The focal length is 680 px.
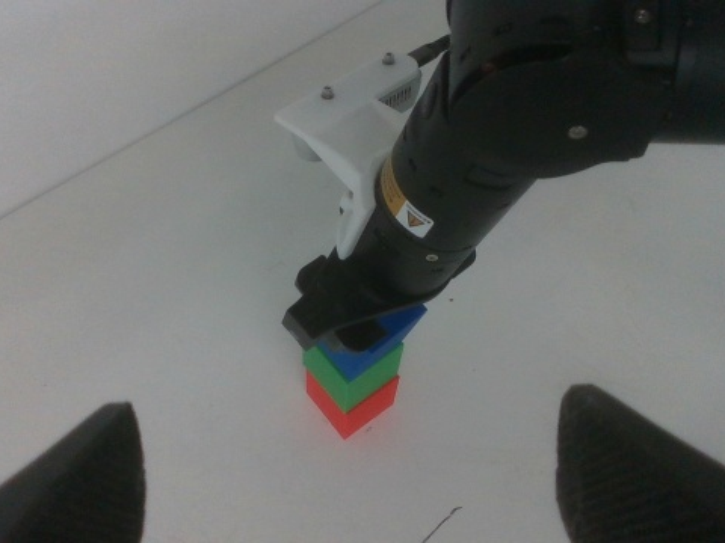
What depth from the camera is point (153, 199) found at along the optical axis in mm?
677

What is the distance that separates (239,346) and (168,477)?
12.2cm

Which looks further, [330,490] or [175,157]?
[175,157]

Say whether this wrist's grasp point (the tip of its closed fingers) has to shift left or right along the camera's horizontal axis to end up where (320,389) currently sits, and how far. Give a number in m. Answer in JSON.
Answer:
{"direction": "left", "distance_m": 0.029}

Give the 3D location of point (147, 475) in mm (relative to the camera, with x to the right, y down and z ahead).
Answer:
(-163, 155, 514)

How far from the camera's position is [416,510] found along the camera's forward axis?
0.505m

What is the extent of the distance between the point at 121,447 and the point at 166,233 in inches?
22.43

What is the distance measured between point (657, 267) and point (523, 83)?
48.1 centimetres

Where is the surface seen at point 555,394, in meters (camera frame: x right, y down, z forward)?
(0.155, 0.099, 0.562)

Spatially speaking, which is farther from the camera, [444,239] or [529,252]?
[529,252]

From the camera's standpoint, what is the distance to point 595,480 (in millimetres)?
106

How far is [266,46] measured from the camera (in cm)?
74.0

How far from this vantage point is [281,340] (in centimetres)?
58.5

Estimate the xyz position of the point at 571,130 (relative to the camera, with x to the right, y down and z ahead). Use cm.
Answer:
(6.6, -4.5, 22.2)

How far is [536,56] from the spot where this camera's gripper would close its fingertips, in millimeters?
141

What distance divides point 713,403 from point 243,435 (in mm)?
374

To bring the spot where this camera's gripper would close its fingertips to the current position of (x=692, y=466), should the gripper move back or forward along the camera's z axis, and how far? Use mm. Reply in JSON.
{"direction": "back", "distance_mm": 30}

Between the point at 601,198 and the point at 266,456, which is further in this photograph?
the point at 601,198

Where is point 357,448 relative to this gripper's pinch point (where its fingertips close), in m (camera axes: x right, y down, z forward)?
(-0.003, 0.106, 0.411)

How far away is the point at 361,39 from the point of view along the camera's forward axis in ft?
2.684

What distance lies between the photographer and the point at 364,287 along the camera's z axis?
1.126 feet

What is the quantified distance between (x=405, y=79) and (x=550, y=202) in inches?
14.75

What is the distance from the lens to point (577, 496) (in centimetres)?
11.3

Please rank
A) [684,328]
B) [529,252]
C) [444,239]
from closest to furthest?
1. [444,239]
2. [684,328]
3. [529,252]

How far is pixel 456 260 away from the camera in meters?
0.317

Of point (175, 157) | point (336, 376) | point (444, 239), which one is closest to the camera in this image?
point (444, 239)

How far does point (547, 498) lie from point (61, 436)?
0.375m
